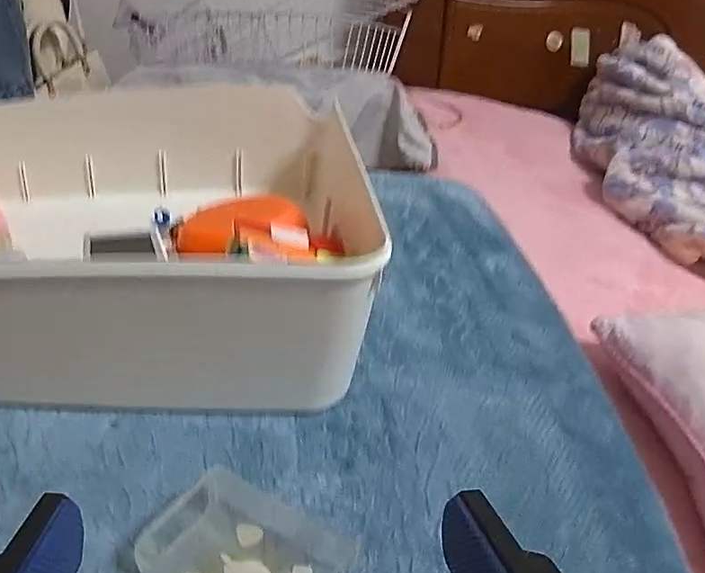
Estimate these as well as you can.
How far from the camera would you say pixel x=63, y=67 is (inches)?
about 32.1 in
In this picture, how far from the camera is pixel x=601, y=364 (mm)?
about 500 mm
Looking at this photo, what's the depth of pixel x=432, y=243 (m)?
about 0.388 m
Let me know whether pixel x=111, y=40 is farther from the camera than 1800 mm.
no
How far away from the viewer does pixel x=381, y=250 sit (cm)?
about 20.1 cm
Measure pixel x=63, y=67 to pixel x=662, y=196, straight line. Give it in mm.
about 1004 mm
